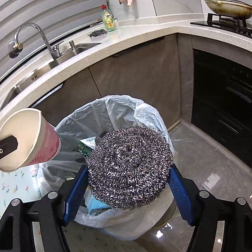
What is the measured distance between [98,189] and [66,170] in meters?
0.22

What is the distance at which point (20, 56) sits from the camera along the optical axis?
0.69 meters

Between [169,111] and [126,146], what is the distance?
0.87m

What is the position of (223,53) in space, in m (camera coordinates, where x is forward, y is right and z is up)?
(0.450, 0.435, 0.337)

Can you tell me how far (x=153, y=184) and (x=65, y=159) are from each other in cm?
25.9

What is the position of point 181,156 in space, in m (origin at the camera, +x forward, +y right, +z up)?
(0.934, 0.398, -0.214)

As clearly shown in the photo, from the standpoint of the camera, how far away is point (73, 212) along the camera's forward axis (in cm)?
7.2

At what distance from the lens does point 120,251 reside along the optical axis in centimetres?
24.6

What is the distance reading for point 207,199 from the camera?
6.4cm

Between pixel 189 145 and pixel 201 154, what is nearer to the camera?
pixel 201 154

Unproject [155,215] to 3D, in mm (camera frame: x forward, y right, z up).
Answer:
(213, 54, -164)

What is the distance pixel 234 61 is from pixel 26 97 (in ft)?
2.76

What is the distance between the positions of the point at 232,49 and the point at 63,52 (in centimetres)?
97.7

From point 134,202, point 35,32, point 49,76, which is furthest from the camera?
point 35,32

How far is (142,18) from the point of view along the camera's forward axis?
0.69m

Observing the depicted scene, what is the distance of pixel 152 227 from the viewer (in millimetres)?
657

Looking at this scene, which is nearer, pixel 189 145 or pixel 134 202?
pixel 134 202

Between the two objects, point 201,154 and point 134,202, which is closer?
point 134,202

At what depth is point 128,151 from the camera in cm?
11.3

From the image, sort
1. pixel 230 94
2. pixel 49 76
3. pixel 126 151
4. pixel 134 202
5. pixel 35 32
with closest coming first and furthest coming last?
pixel 134 202, pixel 126 151, pixel 49 76, pixel 230 94, pixel 35 32

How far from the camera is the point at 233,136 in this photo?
0.68 metres

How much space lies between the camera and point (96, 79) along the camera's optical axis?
0.52m

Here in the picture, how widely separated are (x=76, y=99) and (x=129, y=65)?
0.27 metres
